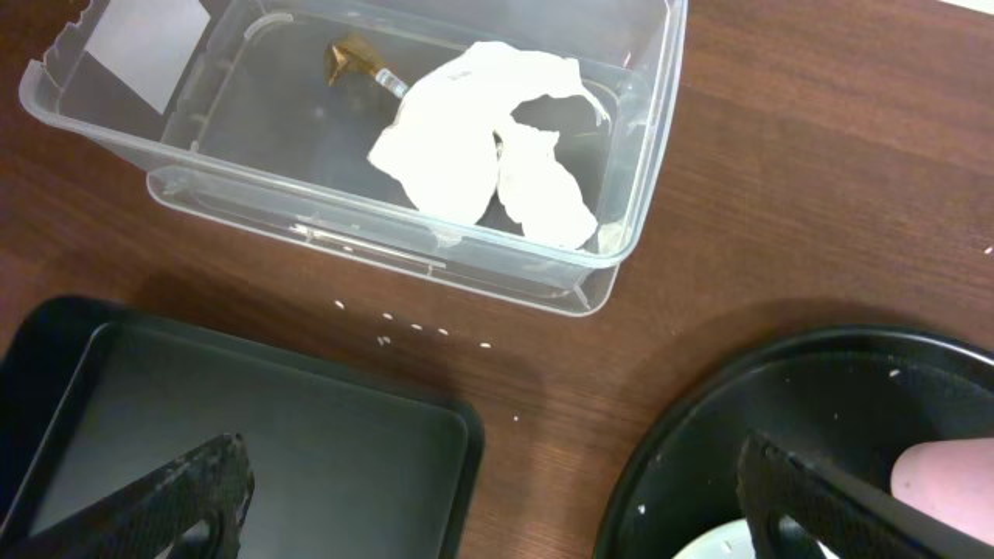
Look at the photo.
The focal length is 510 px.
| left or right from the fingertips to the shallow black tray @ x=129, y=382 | Left |
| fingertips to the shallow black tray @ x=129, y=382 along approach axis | 7.3 inches |
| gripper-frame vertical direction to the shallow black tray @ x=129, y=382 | Down |
